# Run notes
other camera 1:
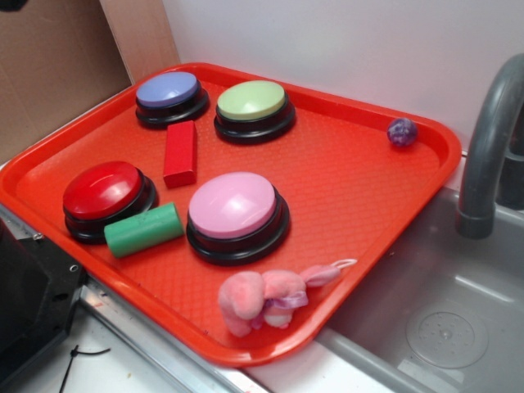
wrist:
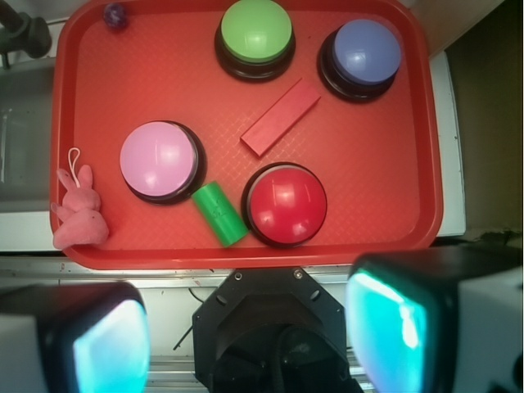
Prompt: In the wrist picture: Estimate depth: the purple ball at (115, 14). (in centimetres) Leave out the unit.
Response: 28.0

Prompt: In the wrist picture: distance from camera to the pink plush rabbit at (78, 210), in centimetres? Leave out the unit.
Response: 25.6

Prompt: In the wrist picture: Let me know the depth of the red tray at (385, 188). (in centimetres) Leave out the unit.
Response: 28.9

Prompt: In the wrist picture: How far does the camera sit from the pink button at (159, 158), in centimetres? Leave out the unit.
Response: 25.0

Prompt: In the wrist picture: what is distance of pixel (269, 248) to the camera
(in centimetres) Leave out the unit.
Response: 28.0

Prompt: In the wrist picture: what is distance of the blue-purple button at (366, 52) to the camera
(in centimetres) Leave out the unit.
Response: 25.7

